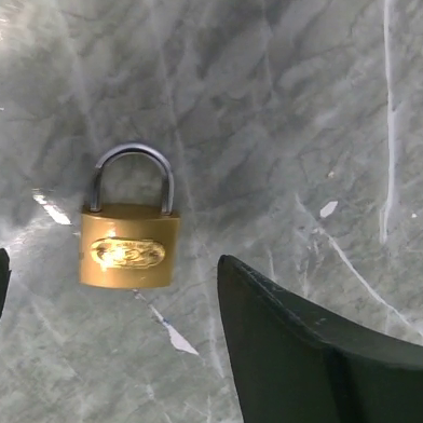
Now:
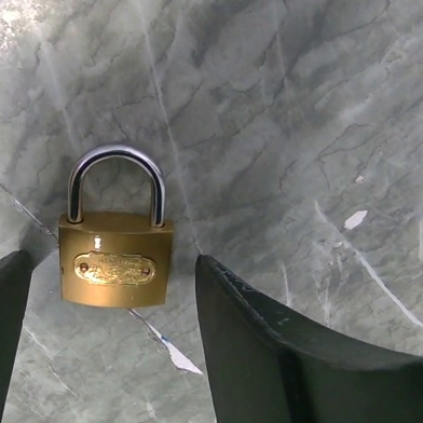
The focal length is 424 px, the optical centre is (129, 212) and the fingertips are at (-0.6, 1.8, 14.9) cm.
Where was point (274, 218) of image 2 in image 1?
[262, 208]
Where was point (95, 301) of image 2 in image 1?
[108, 283]
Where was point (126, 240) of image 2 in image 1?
[139, 227]
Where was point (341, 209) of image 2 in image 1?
[317, 200]
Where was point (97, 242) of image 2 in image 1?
[113, 229]
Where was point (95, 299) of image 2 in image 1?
[109, 281]
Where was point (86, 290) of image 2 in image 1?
[101, 273]
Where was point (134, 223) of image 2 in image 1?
[146, 212]
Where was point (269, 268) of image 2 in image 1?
[257, 252]
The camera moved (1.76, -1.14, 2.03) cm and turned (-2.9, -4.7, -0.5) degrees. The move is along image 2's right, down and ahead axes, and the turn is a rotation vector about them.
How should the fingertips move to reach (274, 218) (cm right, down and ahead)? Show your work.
Same point in image 1: (262, 208)
Lens distortion: small
Without the rotation = (262, 208) rotated by (2.9, 4.7, 0.5) degrees = (302, 187)
Shift in y = 187 − 218 = -31 px
Pixels from centre = 187 − 212 = -25 px
Depth = (focal length × move down − pixels from centre × move ahead) / shift = (424 × (-1.14) − (-25) × 2.03) / (-31) = (-483.36 − (-50.75)) / (-31) = -432.61 / (-31) = 14.0 cm
Right of the camera = (x − centre x) × depth / focal length = (274 − 129) × 14.0 / 424 = 4.8 cm
Down from the camera = (y − centre y) × depth / focal length = (218 − 212) × 14.0 / 424 = 0.2 cm
Offset = (right, down, depth) − fingertips = (4.8, 0.2, 14.0) − (-0.6, 1.8, 14.9) = (5.4, -1.6, -0.9) cm
Between the fingers? no
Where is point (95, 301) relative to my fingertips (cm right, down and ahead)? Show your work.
Same point in image 1: (108, 283)
Lens distortion: small
Without the rotation = (108, 283) rotated by (2.9, 4.7, 0.5) degrees = (142, 261)
Shift in x = 142 − 95 = 47 px
Pixels from centre = 142 − 129 = 13 px
Depth = (focal length × move right − pixels from centre × move ahead) / shift = (424 × 1.76 − 13 × 2.03) / 47 = (746.24 − 26.39) / 47 = 719.85 / 47 = 15.3 cm
Right of the camera = (x − centre x) × depth / focal length = (95 − 129) × 15.3 / 424 = -1.2 cm
Down from the camera = (y − centre y) × depth / focal length = (301 − 212) × 15.3 / 424 = 3.2 cm
Offset = (right, down, depth) − fingertips = (-1.2, 3.2, 15.3) − (-0.6, 1.8, 14.9) = (-0.6, 1.4, 0.4) cm
Between the fingers? maybe
